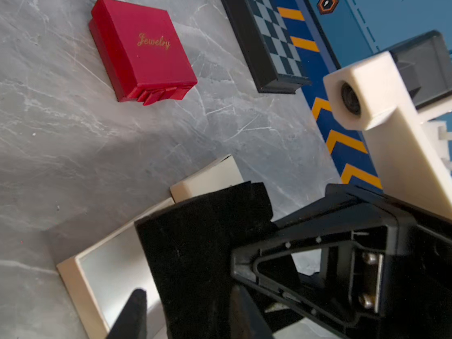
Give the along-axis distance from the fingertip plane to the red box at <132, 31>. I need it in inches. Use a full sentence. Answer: In the gripper's forward direction, the gap from the tips to the red box at <132, 31> measures 8 inches.
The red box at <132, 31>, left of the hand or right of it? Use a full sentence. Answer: Aligning the TCP with the red box at <132, 31> requires a shift to the left.
